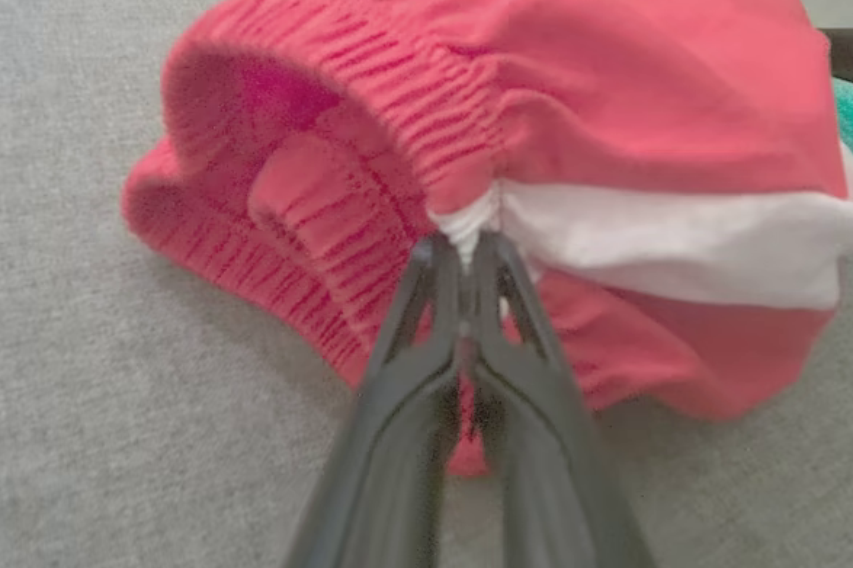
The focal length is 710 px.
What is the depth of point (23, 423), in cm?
12.9
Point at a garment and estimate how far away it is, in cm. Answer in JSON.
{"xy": [574, 100], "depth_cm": 11.3}
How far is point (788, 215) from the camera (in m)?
0.120
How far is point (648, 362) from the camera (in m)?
0.124
